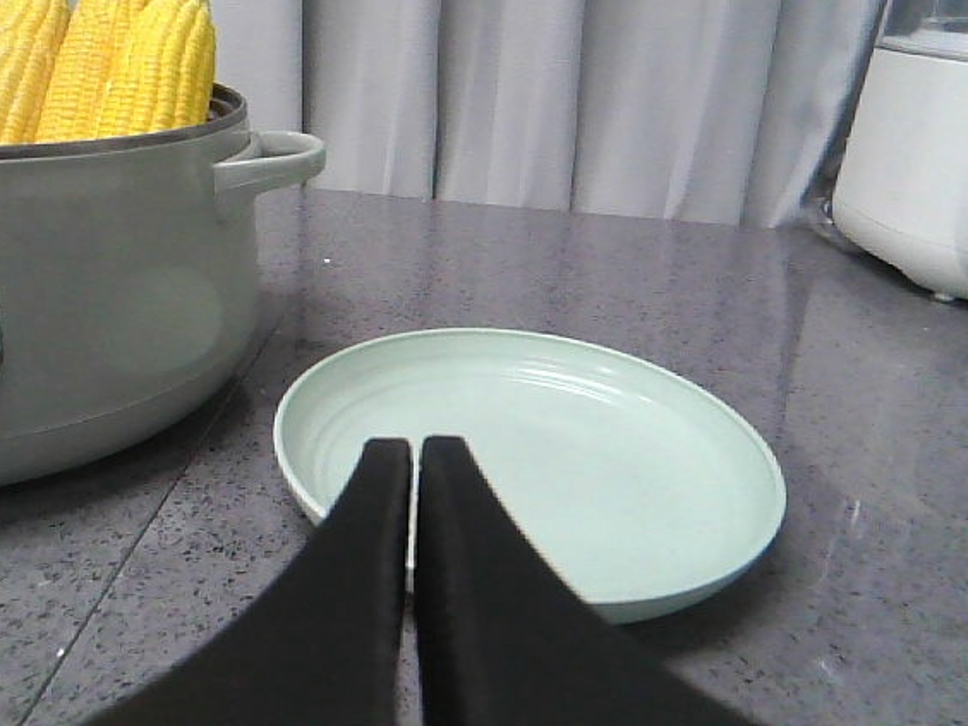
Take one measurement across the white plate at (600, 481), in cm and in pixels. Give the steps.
True size ~ 19.4 cm
Opposite edges: (296, 380), (770, 538)
Apparent size = sqrt((770 - 296)**2 + (538 - 380)**2) = 500 px
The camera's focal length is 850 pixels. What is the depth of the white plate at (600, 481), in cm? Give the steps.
Depth = focal length * true size / apparent size = 850 * 19.4 / 500 = 33.0 cm
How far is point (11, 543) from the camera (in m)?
0.301
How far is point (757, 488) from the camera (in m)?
0.319
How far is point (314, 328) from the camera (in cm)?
49.8
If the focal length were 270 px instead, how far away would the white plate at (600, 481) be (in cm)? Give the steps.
Depth = focal length * true size / apparent size = 270 * 19.4 / 500 = 10.5 cm
